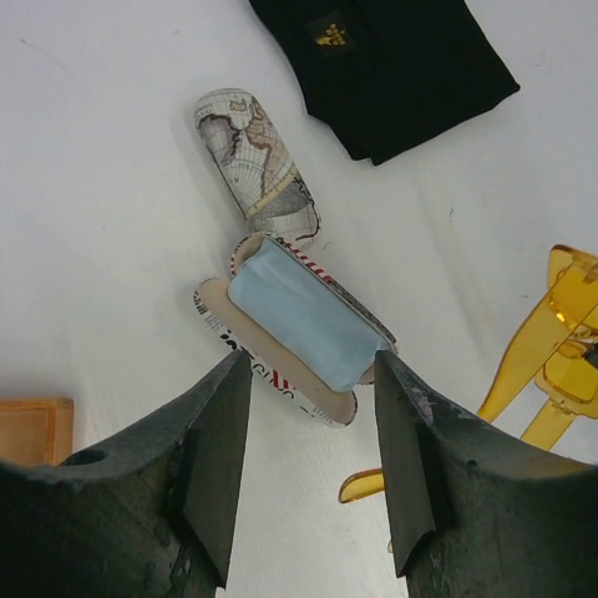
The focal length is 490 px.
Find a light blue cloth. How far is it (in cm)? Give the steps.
Position in the image: (273, 287)
Edge pixels: (244, 263), (365, 369)
Apparent size = sqrt((365 - 244)^2 + (369 - 263)^2) = 161 px
Actual size ≈ 13.2 cm
Distance = focal length * actual size / apparent size = 490 * 13.2 / 161 = 40.2 cm
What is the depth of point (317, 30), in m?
0.474
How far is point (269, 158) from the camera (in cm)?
40.9
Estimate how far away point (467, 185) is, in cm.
49.7
